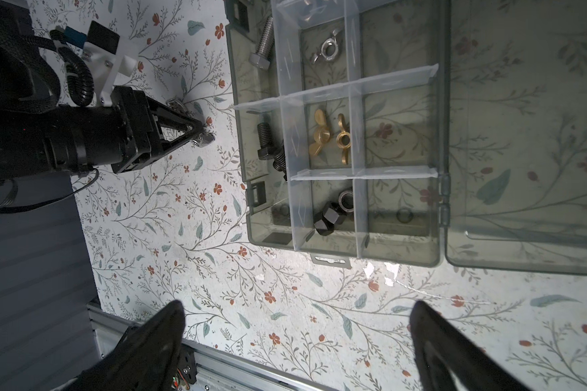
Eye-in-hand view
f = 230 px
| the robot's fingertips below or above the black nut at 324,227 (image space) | below |
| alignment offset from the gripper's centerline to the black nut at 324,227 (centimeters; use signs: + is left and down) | -3.1, 6.6 |
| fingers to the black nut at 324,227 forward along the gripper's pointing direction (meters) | 0.142 |
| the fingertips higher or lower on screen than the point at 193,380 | higher |
